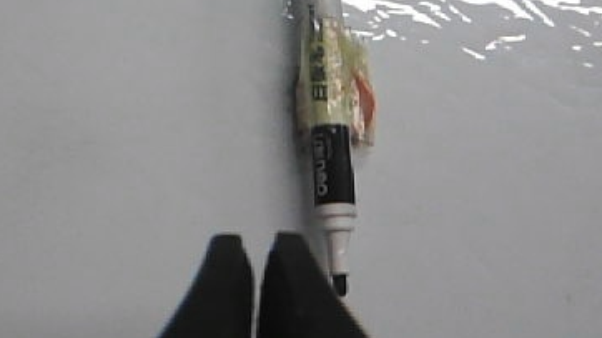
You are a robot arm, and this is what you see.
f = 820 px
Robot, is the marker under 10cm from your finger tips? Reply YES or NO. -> NO
